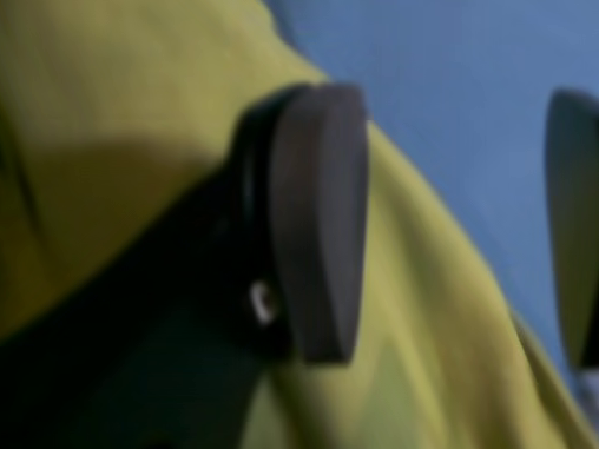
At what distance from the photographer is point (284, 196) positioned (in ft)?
0.28

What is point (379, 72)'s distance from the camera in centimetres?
21.1

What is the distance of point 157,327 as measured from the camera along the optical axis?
71mm

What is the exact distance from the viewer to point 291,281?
8.9 centimetres

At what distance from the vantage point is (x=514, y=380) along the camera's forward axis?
187 millimetres

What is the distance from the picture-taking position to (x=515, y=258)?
0.20 m

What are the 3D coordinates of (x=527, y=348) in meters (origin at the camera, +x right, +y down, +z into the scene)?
(0.071, 0.039, 0.195)

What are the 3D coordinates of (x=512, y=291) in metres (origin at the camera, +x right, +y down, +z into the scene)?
(0.068, 0.022, 0.201)

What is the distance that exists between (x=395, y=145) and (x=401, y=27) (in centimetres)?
4.1

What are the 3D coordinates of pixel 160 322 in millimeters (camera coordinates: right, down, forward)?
(-13, 10, 72)

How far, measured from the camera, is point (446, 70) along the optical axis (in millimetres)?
208

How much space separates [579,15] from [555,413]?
0.13 m

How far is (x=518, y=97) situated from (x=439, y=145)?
32 mm

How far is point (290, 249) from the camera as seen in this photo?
0.09 metres

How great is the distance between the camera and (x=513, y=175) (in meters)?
0.20
